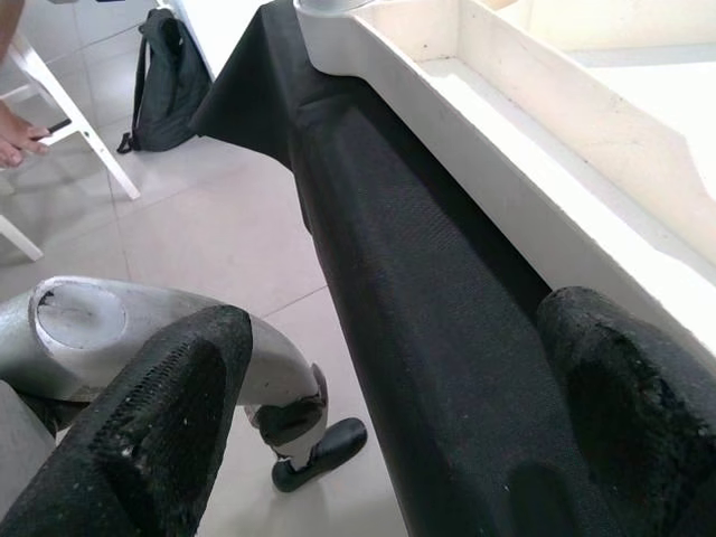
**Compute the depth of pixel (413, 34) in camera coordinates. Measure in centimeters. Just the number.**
27

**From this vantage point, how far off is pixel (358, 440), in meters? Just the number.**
0.87

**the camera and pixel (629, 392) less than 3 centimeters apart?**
No.

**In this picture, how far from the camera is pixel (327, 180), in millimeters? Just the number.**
246

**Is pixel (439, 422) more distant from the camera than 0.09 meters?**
Yes.

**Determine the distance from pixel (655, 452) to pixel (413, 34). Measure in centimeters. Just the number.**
26

